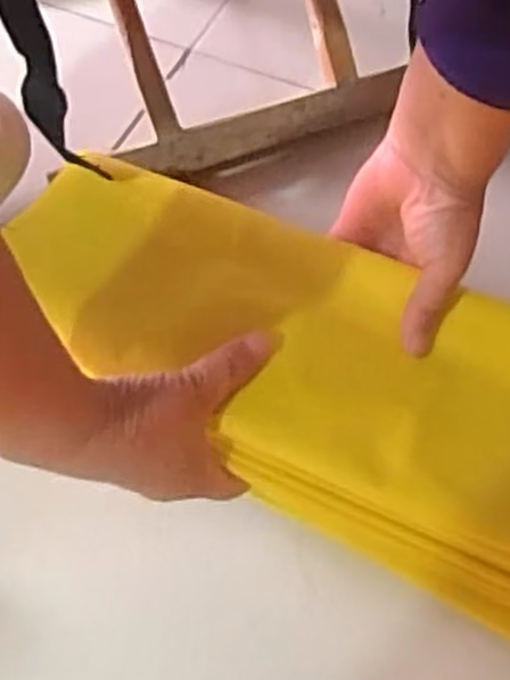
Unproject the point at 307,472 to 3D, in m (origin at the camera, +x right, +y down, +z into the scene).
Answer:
(0.027, 0.065, 0.414)

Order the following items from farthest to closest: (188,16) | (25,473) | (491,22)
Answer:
(188,16) > (25,473) > (491,22)

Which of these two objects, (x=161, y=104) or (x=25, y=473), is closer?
(x=25, y=473)

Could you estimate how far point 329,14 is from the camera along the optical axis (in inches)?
22.55

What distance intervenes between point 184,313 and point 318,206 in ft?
0.654

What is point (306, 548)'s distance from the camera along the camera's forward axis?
19.04 inches

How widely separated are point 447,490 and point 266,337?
12.0 cm

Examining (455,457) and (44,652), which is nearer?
(455,457)

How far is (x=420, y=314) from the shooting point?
43.7 cm

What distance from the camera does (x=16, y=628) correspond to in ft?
1.591

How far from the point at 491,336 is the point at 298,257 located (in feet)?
0.383

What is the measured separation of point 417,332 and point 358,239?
0.078 metres

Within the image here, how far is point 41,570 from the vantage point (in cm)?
49.5

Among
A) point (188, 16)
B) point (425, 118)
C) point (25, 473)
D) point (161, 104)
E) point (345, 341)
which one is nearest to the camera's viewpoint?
point (425, 118)

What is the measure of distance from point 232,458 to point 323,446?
0.052m

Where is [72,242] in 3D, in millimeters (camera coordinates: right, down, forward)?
(-106, -57, 487)

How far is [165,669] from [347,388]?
0.181m

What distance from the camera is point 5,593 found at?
49.3 centimetres

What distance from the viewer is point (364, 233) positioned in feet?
1.579

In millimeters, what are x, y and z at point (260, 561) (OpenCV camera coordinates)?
(4, 124, 484)

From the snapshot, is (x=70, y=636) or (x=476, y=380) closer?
(x=476, y=380)

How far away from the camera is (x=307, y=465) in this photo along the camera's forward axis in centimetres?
41.4

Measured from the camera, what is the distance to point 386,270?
46.9 centimetres
